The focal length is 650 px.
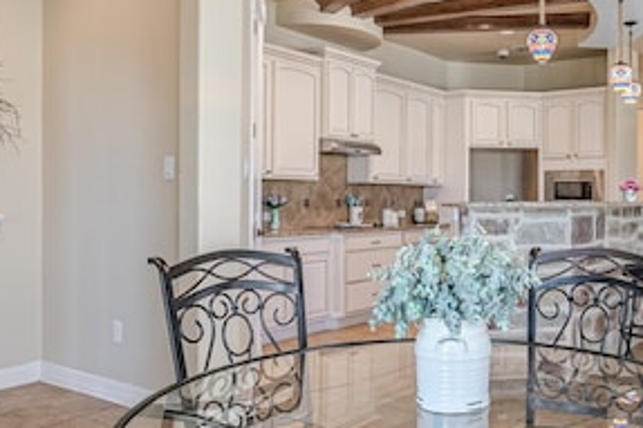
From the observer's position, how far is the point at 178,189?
3486mm

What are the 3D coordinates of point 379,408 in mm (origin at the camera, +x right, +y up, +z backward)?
(161, -501, -1702)

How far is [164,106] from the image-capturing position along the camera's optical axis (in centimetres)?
362

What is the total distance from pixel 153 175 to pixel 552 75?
5922 mm

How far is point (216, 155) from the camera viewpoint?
10.6 feet

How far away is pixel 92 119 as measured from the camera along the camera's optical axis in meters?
4.11

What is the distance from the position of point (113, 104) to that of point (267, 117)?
1.89 m

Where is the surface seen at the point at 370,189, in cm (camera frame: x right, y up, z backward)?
(57, 27, -705)

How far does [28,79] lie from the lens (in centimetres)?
443

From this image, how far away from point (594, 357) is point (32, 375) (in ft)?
11.7

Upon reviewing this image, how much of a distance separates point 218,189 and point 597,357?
1.91 meters

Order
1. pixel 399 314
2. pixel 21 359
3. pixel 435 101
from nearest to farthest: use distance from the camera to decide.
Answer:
pixel 399 314, pixel 21 359, pixel 435 101

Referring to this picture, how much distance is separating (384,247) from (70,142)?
3054 mm

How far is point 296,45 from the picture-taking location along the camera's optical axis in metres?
6.30

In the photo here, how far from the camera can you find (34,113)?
4461 mm

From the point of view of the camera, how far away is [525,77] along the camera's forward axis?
808cm

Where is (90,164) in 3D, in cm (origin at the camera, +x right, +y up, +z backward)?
(-129, 29, -414)

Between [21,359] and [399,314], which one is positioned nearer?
[399,314]

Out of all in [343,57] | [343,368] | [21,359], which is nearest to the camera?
[343,368]

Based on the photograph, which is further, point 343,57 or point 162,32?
point 343,57

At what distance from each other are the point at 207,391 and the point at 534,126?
663cm

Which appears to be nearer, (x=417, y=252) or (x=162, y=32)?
(x=417, y=252)

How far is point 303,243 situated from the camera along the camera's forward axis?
5.70m
